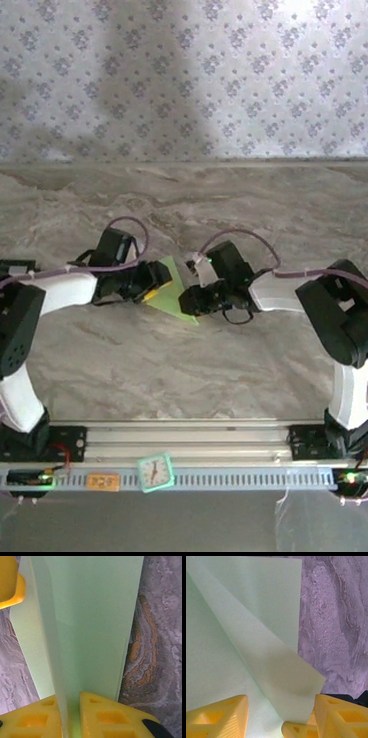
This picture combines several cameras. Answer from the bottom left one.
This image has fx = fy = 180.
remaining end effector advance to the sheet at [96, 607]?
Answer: about 0.7 in
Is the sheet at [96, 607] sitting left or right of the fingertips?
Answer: right
